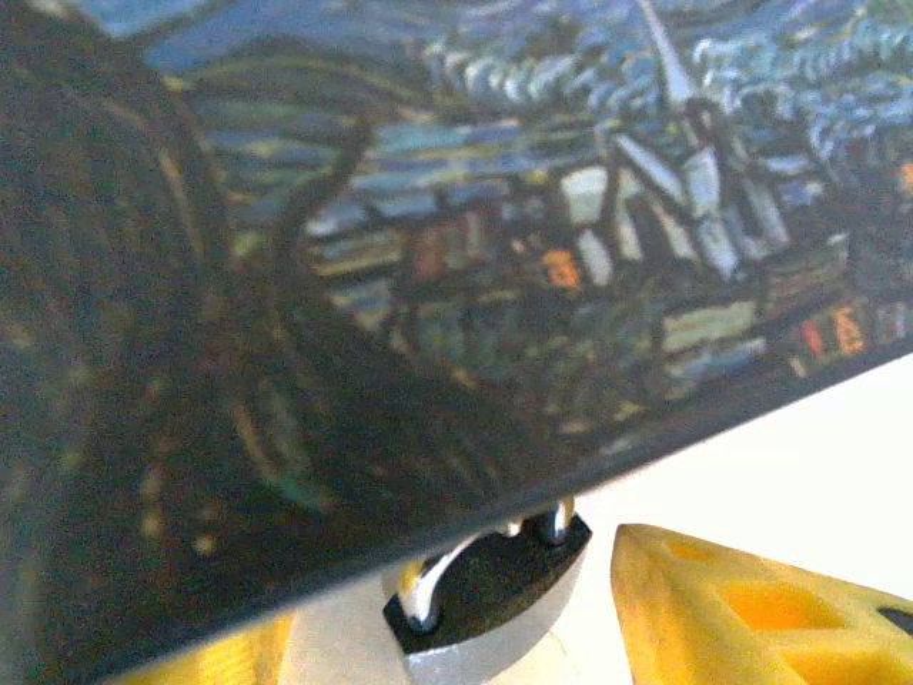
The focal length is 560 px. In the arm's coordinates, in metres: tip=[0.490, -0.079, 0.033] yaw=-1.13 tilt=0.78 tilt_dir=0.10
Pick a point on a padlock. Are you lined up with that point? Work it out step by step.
Padlock: pixel (491, 582)
Going straight down, the gripper lands at: (442, 553)
Gap right in the image ≈ 0.009 m
Gap up in the image ≈ -0.005 m
Image right, in the arm's axes = (cos(yaw), sin(yaw)) = (cos(-1.13), sin(-1.13)) = (0.427, -0.904)
Image up, in the arm's axes = (-sin(yaw), cos(yaw)) = (0.904, 0.427)
Move = gap right × image right + gap up × image up = 0.009 × (0.427, -0.904) + (-0.005) × (0.904, 0.427) = (-0.001, -0.010) m
Target = tip + move = (0.490, -0.079) + (-0.001, -0.010) = (0.489, -0.089) m
Length of the move = √((-0.001)² + (-0.010)²) = 0.010 m
Lined up (within 0.02 m)? 0.010 < 0.02, so yes
